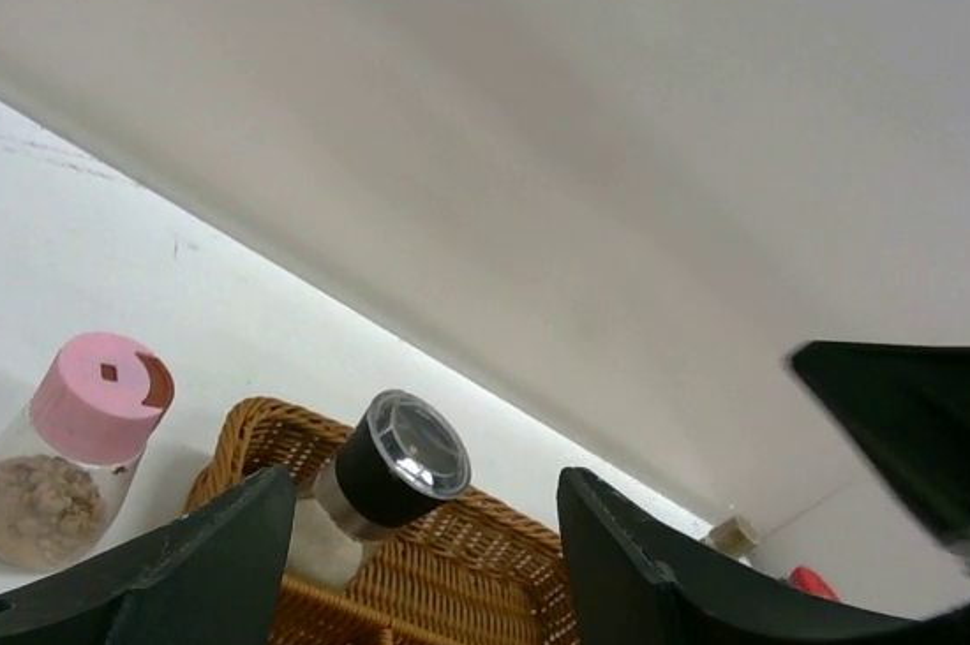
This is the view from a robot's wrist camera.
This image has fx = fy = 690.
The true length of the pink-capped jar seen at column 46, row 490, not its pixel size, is 11.5 centimetres.
